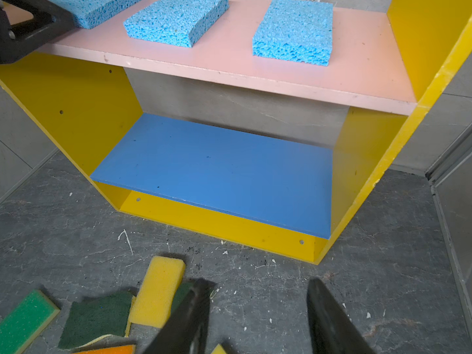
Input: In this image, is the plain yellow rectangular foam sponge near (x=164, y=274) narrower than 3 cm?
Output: no
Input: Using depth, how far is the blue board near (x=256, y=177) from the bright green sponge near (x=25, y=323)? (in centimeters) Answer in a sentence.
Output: Taking depth into account, the blue board near (x=256, y=177) and the bright green sponge near (x=25, y=323) are 49.5 cm apart.
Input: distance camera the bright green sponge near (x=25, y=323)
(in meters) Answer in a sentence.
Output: Seen from the camera, the bright green sponge near (x=25, y=323) lies at a depth of 0.405 m.
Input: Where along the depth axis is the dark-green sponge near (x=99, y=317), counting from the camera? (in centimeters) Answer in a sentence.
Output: From where the picture was taken, the dark-green sponge near (x=99, y=317) is about 40.8 cm away.
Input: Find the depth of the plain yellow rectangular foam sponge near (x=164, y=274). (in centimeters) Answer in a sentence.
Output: The distance from the camera to the plain yellow rectangular foam sponge near (x=164, y=274) is 45.2 cm.
